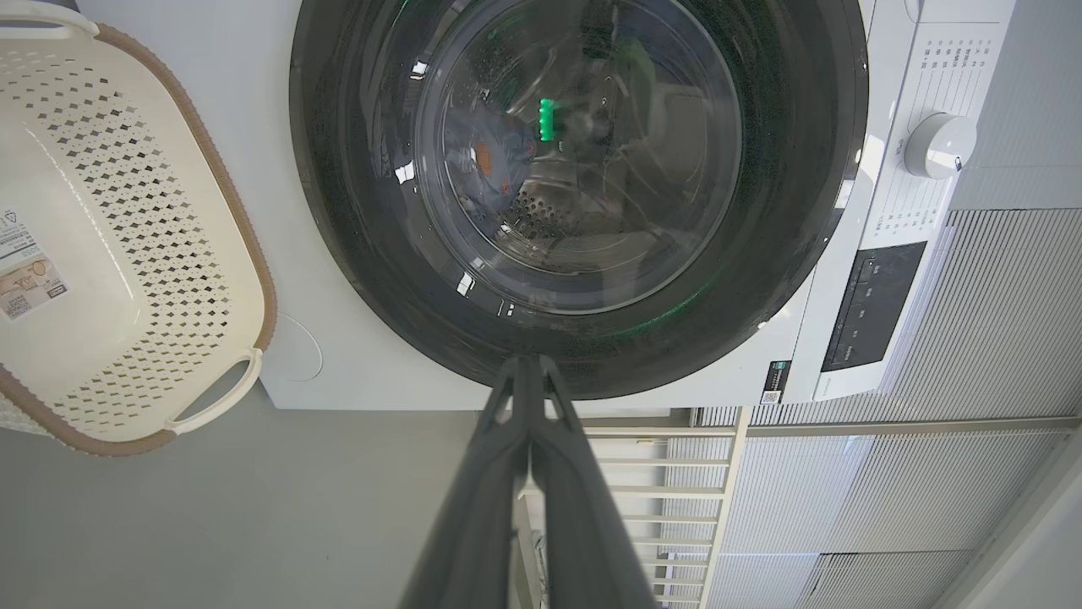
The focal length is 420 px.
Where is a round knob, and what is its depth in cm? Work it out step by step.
Pixel: (942, 145)
Edge pixels: (933, 178), (946, 113)
Apparent span = sqrt((946 - 933)^2 + (178 - 113)^2) = 66 px
True span: about 4.9 cm
Depth = focal length * true span / apparent span = 420 * 4.9 / 66 = 31.2 cm
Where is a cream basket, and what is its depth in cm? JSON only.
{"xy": [128, 255], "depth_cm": 38.9}
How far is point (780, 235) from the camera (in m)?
0.345
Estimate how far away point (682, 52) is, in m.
0.333
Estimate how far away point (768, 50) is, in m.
0.296
